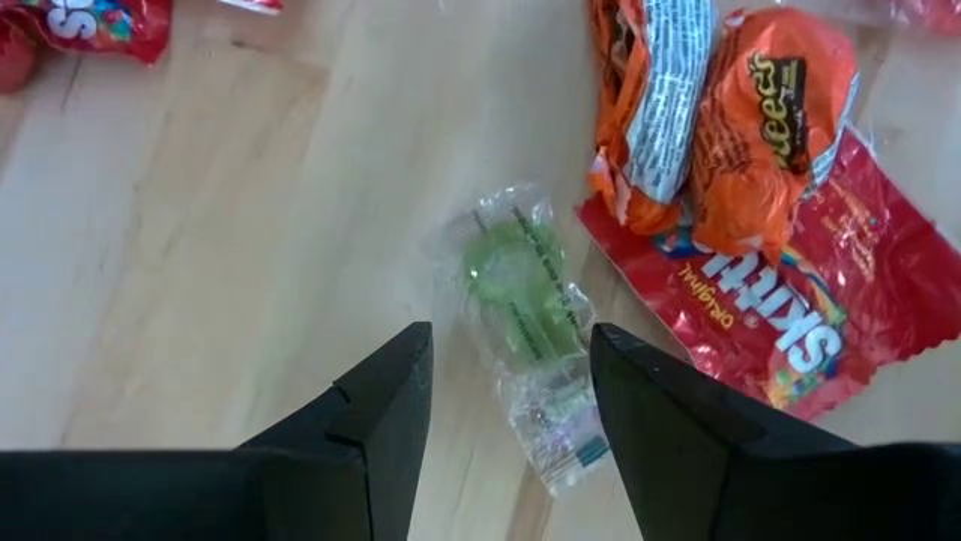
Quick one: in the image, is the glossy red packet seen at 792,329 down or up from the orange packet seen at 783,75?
down
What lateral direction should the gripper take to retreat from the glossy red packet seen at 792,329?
left
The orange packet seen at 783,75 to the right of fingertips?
yep
